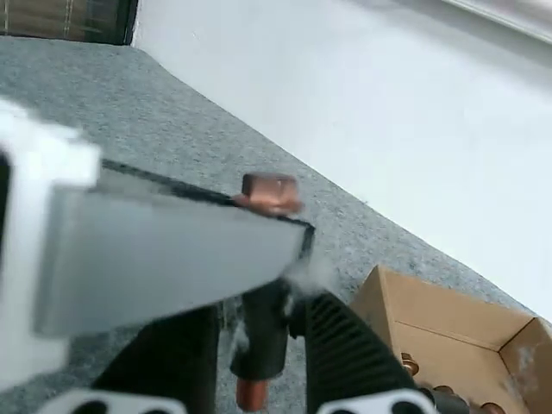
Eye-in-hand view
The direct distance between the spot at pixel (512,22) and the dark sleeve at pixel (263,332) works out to 16.0 in.
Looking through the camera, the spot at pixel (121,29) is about 27.8 in away.
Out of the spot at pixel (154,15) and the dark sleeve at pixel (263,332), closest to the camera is the dark sleeve at pixel (263,332).
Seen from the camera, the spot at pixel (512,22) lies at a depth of 14.8 in.
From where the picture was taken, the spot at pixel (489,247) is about 17.5 in away.
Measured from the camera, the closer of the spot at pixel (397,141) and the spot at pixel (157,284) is the spot at pixel (157,284).
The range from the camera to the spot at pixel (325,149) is 20.9 in.
